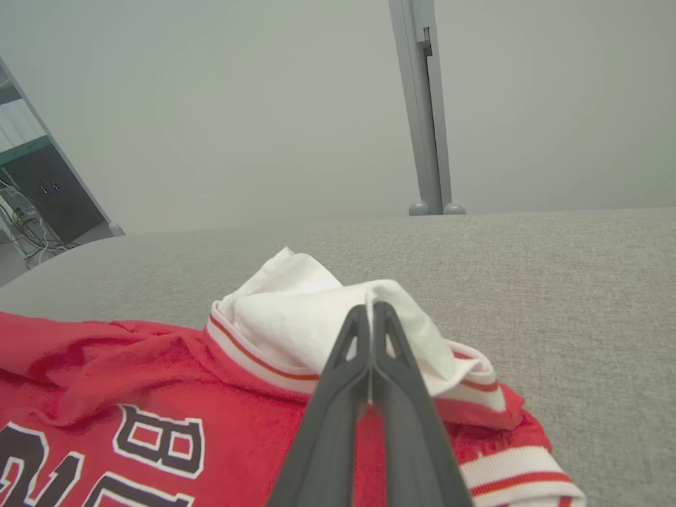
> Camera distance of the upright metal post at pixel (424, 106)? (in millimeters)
About 567 mm.
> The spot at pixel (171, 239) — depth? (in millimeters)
About 476 mm.
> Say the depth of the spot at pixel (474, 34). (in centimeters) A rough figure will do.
About 47 cm.
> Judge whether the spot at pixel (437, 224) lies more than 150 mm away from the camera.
Yes.
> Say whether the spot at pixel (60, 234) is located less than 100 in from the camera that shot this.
Yes.
